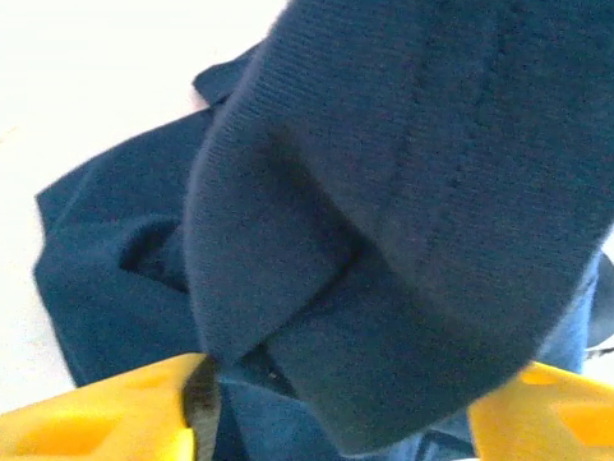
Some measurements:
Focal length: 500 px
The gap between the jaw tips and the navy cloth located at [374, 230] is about 3.8 centimeters.
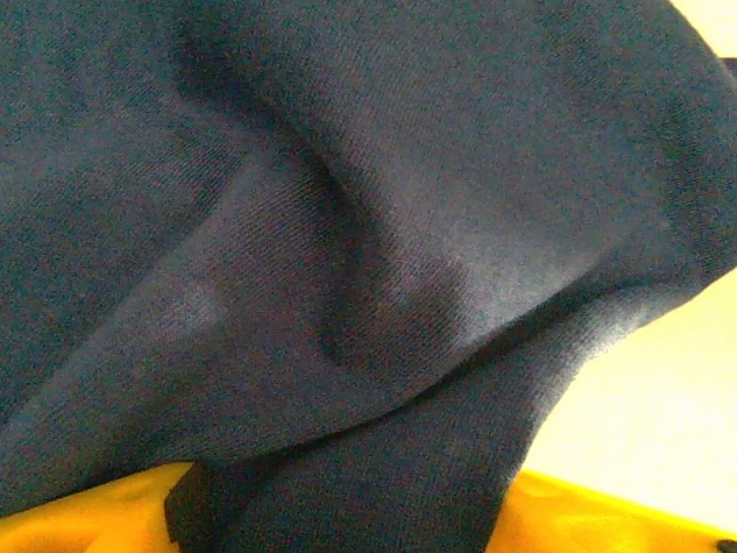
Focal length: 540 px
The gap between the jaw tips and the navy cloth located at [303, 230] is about 4.8 centimeters.
